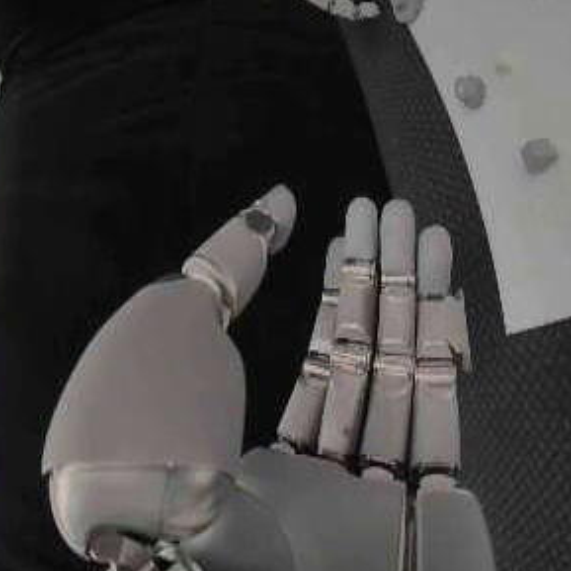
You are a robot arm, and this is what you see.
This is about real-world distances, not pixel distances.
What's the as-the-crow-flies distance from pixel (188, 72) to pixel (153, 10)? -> They're about 21.2 in apart.
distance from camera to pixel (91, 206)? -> Looks like 25.2 in.
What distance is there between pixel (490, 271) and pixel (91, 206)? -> Estimated: 34.5 in.
